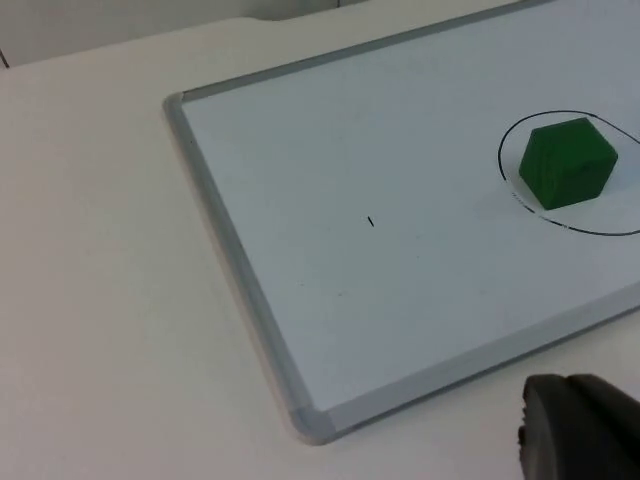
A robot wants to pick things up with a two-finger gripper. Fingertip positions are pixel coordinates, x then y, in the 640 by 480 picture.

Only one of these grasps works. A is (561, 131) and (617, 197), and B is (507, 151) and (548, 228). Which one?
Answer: A

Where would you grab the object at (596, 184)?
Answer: [[515, 155], [615, 183]]

